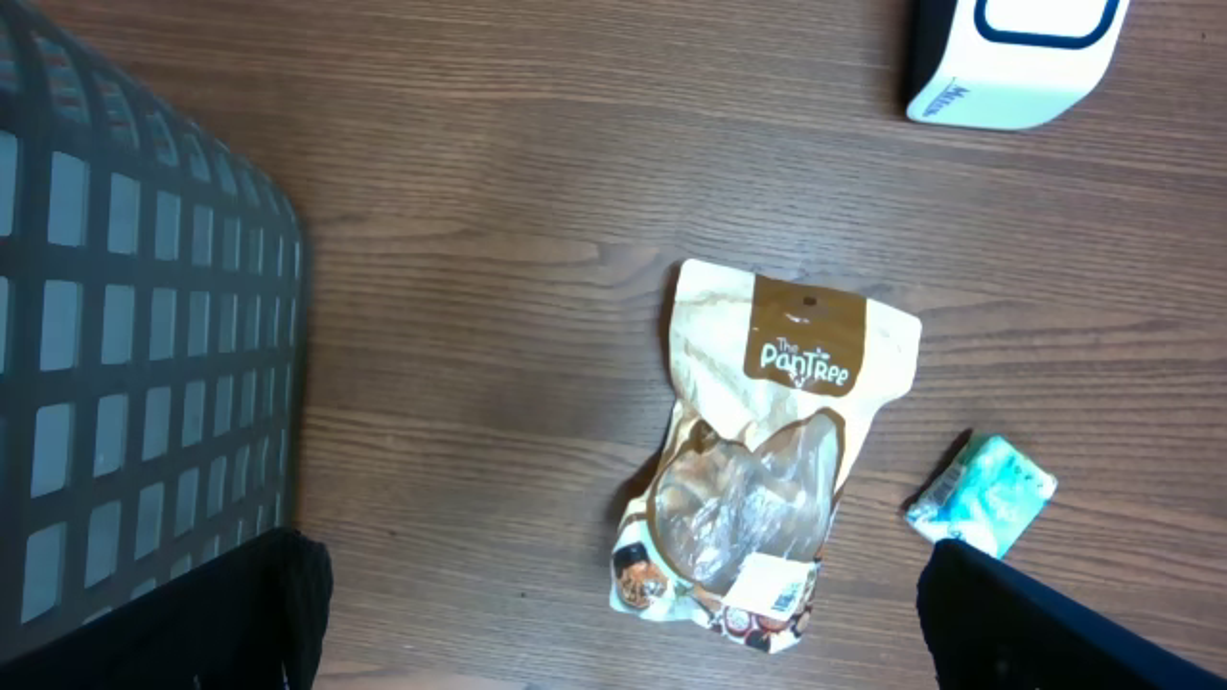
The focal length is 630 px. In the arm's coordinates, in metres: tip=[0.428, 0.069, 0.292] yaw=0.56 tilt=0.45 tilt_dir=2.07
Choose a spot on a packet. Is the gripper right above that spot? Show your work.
Packet: at (790, 353)
Where the gripper would land: (600, 395)
Error right in the image ≈ 0.108 m
Error up in the image ≈ 0.029 m
Image right, in the arm's axes = (cos(yaw), sin(yaw)) = (cos(0.56), sin(0.56)) = (0.847, 0.531)
Image up, in the arm's axes = (-sin(yaw), cos(yaw)) = (-0.531, 0.847)
Move = error right × image right + error up × image up = 0.108 × (0.847, 0.531) + 0.029 × (-0.531, 0.847) = (0.076, 0.082) m
New position = tip + move = (0.428, 0.069) + (0.076, 0.082) = (0.504, 0.151) m
Distance to move = √(0.076² + 0.082²) = 0.112 m
Lined up (within 0.02 m)? 0.112 ≥ 0.02, so no
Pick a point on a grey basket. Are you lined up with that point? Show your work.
Grey basket: at (156, 250)
Where the gripper would land: (600, 395)
Error right in the image ≈ -0.163 m
Error up in the image ≈ 0.066 m
Image right, in the arm's axes = (cos(yaw), sin(yaw)) = (cos(0.56), sin(0.56)) = (0.847, 0.531)
Image up, in the arm's axes = (-sin(yaw), cos(yaw)) = (-0.531, 0.847)
Move = error right × image right + error up × image up = -0.163 × (0.847, 0.531) + 0.066 × (-0.531, 0.847) = (-0.173, -0.031) m
New position = tip + move = (0.428, 0.069) + (-0.173, -0.031) = (0.255, 0.038) m
Distance to move = √((-0.173)² + (-0.031)²) = 0.176 m
Lined up (within 0.02 m)? 0.176 ≥ 0.02, so no
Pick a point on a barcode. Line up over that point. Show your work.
Barcode: at (781, 606)
Where the gripper would land: (600, 395)
Error right in the image ≈ 0.110 m
Error up in the image ≈ -0.123 m
Image right, in the arm's axes = (cos(yaw), sin(yaw)) = (cos(0.56), sin(0.56)) = (0.847, 0.531)
Image up, in the arm's axes = (-sin(yaw), cos(yaw)) = (-0.531, 0.847)
Move = error right × image right + error up × image up = 0.110 × (0.847, 0.531) + (-0.123) × (-0.531, 0.847) = (0.158, -0.046) m
New position = tip + move = (0.428, 0.069) + (0.158, -0.046) = (0.586, 0.023) m
Distance to move = √(0.158² + (-0.046)²) = 0.165 m
Lined up to begin with (within 0.02 m)? 0.165 ≥ 0.02, so no
